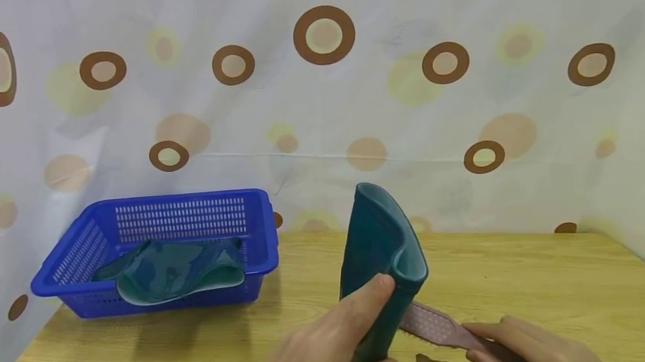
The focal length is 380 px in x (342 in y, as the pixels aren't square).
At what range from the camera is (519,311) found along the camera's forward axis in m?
0.607

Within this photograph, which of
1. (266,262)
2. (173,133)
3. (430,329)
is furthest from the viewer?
(173,133)

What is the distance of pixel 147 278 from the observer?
0.451 m

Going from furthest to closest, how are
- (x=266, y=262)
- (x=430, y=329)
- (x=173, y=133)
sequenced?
(x=173, y=133) → (x=266, y=262) → (x=430, y=329)

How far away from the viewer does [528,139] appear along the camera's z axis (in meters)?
0.709

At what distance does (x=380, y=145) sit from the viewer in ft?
2.325

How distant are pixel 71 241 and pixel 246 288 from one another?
0.304 metres

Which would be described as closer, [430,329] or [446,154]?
[430,329]

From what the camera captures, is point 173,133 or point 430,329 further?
point 173,133

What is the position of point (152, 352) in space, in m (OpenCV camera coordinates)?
(-0.236, 0.265, 0.521)

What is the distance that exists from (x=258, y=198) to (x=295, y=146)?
13.1 centimetres

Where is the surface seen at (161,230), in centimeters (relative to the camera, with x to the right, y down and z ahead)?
(-32.6, 11.3, 74.3)

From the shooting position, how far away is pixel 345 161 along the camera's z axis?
727mm

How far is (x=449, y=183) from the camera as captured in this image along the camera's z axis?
74.6 cm

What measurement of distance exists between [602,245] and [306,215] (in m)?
0.557

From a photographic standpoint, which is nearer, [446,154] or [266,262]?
[266,262]

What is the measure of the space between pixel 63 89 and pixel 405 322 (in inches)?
23.89

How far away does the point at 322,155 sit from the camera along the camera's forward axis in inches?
28.41

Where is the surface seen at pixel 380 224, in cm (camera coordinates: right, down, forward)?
(5.7, 4.9, 39.2)

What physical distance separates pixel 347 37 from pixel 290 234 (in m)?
0.433

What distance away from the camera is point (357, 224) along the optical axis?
17.30 inches

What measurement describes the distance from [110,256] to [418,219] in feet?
1.995

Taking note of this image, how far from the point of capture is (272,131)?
0.695 metres
